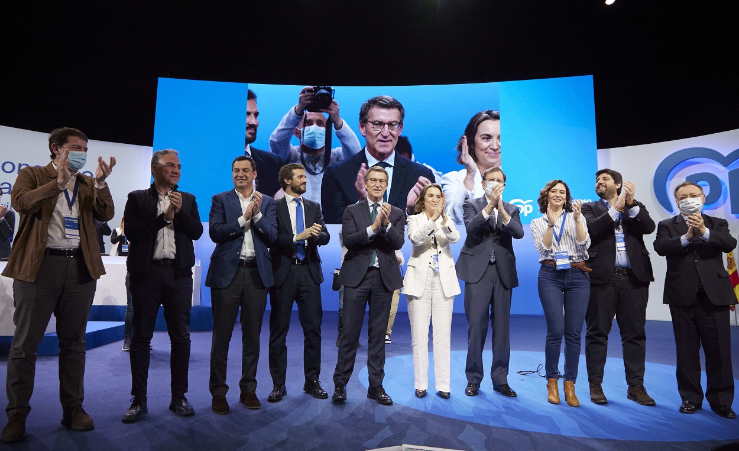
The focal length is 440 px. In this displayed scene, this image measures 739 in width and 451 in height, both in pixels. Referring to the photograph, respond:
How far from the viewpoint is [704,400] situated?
11.7 ft

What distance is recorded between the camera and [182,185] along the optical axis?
26.8 ft

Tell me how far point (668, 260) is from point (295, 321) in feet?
20.8

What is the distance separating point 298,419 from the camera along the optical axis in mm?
2883

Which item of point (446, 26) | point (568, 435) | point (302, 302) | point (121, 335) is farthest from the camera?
point (446, 26)

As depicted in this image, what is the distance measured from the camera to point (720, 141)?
786 centimetres

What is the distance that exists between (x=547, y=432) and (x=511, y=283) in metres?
1.30

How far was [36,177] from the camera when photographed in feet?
8.85

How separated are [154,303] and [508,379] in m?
3.12

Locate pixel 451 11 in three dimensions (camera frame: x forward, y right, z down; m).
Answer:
(7.81, 1.46, -3.82)

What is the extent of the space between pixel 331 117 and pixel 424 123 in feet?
5.86

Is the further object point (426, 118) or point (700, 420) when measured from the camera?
point (426, 118)

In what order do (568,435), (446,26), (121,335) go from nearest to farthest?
(568,435), (121,335), (446,26)

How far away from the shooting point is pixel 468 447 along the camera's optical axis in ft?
8.09

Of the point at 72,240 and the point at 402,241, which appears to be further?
the point at 402,241

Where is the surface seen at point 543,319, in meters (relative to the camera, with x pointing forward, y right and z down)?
(8.53, 3.38, 1.84)

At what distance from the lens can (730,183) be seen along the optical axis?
25.5 ft

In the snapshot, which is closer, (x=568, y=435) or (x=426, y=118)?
(x=568, y=435)

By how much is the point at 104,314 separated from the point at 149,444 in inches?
210

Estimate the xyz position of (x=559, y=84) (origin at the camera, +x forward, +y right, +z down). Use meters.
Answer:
(7.95, 3.46, -2.56)

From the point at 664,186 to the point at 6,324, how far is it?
34.2ft

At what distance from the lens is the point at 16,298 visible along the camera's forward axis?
259 centimetres

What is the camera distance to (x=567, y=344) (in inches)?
137
